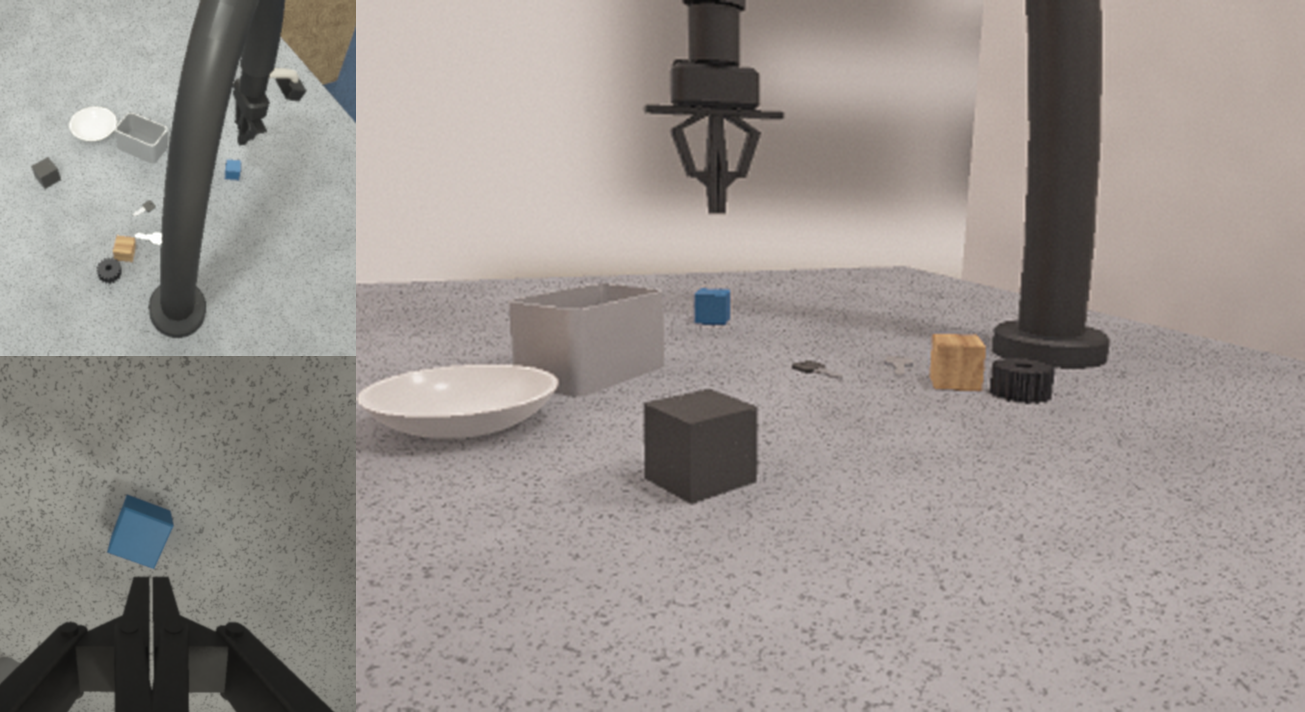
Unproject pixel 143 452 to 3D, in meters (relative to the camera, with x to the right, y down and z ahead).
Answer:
(-0.020, -0.046, 0.195)

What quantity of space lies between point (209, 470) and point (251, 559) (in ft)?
0.21

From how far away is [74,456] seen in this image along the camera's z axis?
192mm

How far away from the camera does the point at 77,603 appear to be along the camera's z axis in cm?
22.7

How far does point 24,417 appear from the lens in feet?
0.60

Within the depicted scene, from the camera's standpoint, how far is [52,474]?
0.639 ft

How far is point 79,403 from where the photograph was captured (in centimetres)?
18.3

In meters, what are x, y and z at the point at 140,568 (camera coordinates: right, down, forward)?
(-0.025, 0.023, 0.222)

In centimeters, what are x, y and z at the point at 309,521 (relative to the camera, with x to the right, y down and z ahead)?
(7.9, -0.8, 22.0)

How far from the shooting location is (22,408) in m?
0.18

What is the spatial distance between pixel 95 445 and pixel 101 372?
0.123ft

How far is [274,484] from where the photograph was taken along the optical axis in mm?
209

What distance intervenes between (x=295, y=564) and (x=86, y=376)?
0.17 metres

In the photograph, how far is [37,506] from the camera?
0.20 meters

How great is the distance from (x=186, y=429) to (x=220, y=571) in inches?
3.63

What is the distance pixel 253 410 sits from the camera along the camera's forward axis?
0.19 metres
